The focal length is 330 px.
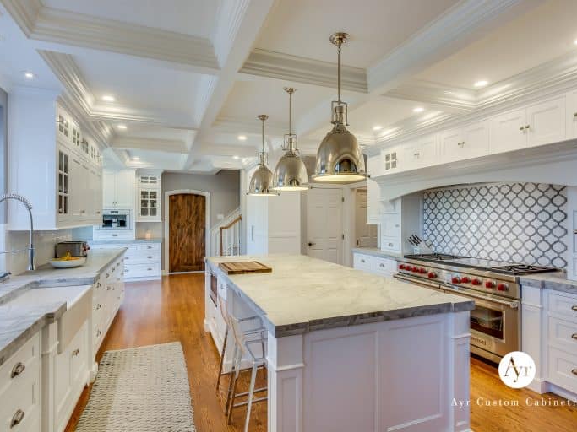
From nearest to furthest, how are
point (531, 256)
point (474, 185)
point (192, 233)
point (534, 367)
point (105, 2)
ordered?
point (105, 2), point (534, 367), point (531, 256), point (474, 185), point (192, 233)

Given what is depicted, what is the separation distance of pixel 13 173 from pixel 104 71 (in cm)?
109

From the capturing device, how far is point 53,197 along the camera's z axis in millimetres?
2636

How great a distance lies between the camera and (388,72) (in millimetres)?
2380

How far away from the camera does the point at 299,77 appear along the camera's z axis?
2381 millimetres

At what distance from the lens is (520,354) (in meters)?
2.69

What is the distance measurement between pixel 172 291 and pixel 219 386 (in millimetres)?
3837

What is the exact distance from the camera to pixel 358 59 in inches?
93.9

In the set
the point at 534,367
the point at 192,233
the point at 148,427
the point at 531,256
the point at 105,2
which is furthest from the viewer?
the point at 192,233

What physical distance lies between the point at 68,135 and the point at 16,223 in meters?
0.90

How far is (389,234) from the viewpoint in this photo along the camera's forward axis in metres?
4.54

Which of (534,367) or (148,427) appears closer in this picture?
(148,427)

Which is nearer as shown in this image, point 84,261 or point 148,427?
point 148,427

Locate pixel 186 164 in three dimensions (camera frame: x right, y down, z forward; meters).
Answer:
(-2.00, -1.00, 6.36)

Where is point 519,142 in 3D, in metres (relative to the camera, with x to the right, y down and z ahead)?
(1.92, -0.62, 2.77)

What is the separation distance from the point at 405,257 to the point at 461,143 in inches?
56.2

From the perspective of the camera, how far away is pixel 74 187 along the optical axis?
3.20 meters

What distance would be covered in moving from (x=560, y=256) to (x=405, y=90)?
6.58 feet

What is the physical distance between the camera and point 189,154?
529 centimetres

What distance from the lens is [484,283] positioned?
116 inches

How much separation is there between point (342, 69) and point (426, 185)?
1.86 metres

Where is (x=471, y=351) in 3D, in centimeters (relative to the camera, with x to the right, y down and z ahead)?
(175, 129, 316)

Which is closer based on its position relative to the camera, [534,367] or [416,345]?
[416,345]
